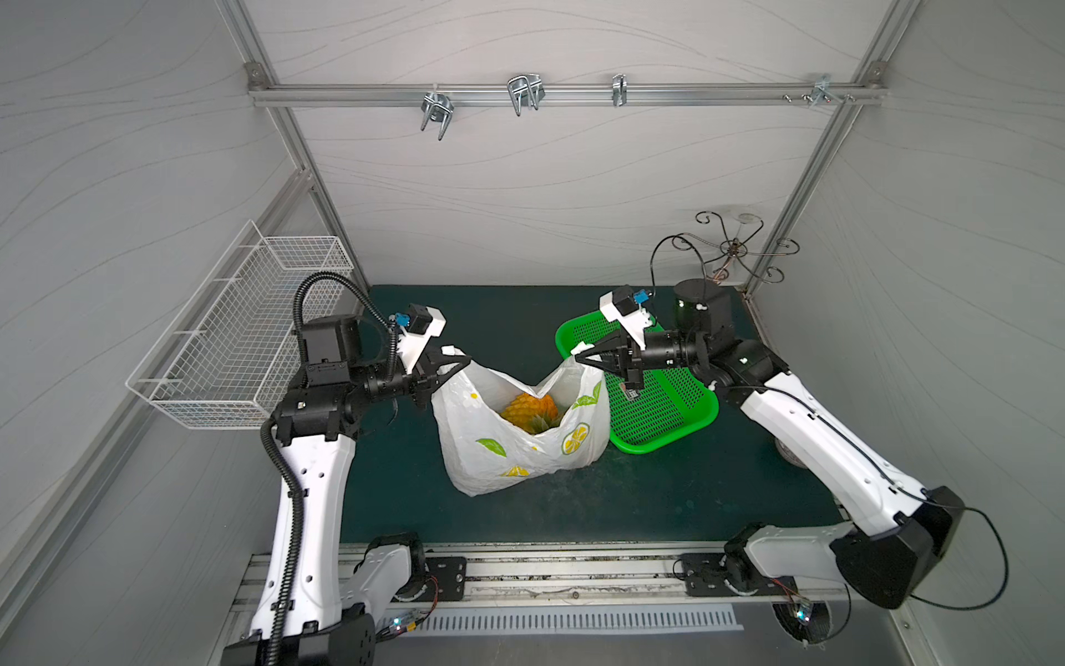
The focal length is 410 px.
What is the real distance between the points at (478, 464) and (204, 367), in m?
0.461
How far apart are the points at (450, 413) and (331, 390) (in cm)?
23.2
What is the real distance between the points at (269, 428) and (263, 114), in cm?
72.2
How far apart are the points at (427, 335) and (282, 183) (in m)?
0.625
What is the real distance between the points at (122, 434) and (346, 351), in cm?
30.0
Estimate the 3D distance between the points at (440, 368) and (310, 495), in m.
0.239
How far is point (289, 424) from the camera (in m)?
0.443
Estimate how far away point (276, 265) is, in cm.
80.8
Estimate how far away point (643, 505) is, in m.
0.836
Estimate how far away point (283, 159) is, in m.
0.896
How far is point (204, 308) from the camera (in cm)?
65.2
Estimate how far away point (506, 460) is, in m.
0.709
